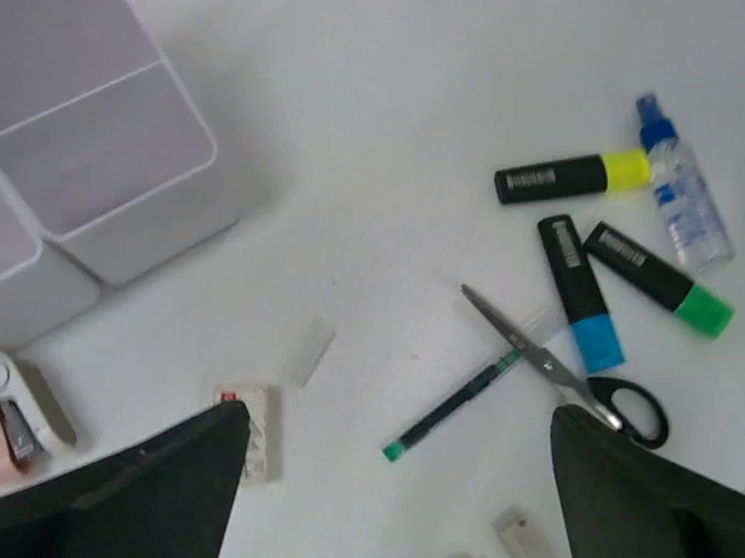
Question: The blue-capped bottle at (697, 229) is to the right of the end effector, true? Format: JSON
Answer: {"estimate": true}

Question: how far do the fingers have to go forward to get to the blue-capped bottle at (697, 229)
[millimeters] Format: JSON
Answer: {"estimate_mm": 205}

